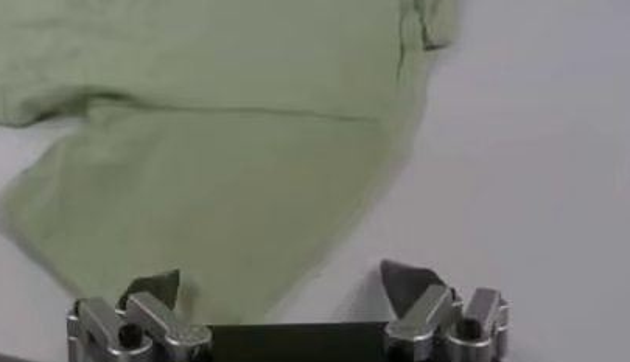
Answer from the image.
Prompt: How far is point (x=173, y=70) beyond point (x=406, y=236) as seen from the camera?
Response: roughly 10.0 cm

Prompt: At what distance from the camera does the shirt at pixel (x=220, y=62) appear?
Response: roughly 37.5 cm

Prompt: distance camera point (x=161, y=146)
Response: roughly 31.4 cm

Prompt: Give me the depth of point (x=623, y=333).
Response: roughly 23.4 cm

Prompt: how far the shirt at pixel (x=220, y=62) from point (x=161, y=146)
Response: roughly 9.3 cm

Prompt: At what distance from the camera does point (x=511, y=53) appear?
Response: roughly 37.8 cm

Prompt: depth from camera for point (x=476, y=121)
Response: roughly 32.8 cm

Prompt: Looking at this photo, what's the depth of point (x=122, y=244)?
Response: roughly 26.4 cm

